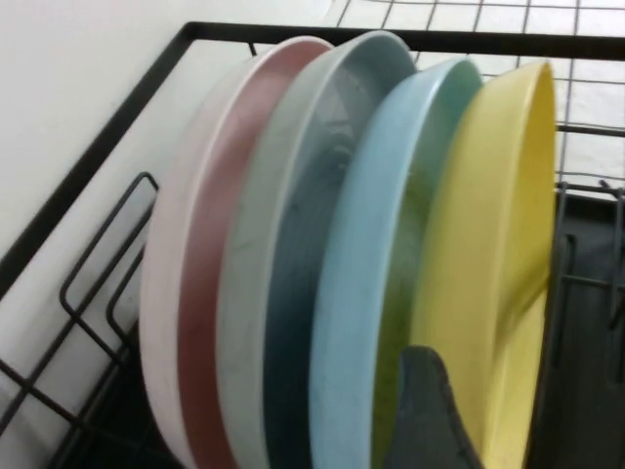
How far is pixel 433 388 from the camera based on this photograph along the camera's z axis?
95 mm

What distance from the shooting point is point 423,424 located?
0.085m

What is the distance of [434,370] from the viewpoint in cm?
10.0

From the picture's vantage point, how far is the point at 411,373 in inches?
3.91
